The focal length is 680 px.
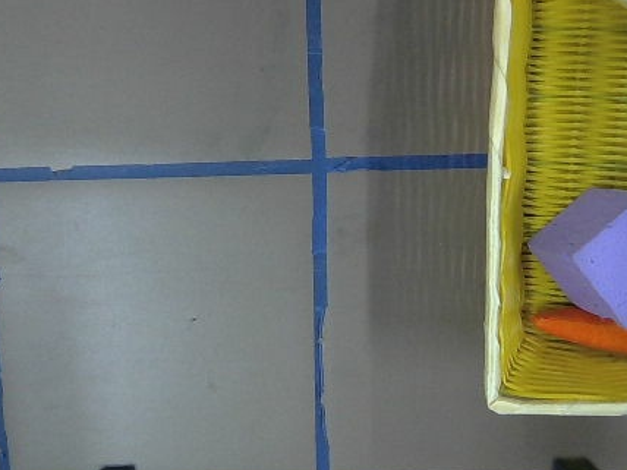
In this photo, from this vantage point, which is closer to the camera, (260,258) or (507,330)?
(507,330)

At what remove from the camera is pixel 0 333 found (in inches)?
19.33

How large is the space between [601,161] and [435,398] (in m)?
0.20

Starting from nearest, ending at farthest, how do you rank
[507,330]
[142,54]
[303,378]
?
[507,330]
[142,54]
[303,378]

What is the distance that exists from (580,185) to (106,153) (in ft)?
1.06

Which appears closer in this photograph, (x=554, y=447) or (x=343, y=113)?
(x=343, y=113)

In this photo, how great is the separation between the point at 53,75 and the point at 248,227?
17.0 centimetres

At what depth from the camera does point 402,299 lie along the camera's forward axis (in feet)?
1.59

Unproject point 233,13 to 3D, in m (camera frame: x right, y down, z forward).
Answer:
(-0.053, -0.148, 0.453)

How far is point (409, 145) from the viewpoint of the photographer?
0.47 meters

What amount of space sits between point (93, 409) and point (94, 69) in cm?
24.7

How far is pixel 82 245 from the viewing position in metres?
0.48

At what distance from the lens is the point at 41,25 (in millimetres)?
455

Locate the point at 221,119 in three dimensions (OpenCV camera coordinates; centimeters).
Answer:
(-6.3, -7.9, 46.5)

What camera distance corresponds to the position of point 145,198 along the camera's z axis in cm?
47.4

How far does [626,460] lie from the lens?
0.51 meters

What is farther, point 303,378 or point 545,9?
point 303,378

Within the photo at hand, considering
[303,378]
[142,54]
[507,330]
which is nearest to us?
[507,330]

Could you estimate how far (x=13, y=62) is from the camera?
0.46 m

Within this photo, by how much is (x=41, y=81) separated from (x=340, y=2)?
21.1cm

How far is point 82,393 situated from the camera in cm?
49.8

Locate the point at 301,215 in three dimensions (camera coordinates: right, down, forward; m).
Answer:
(-0.009, -0.013, 0.475)

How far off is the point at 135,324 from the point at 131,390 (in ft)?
0.17
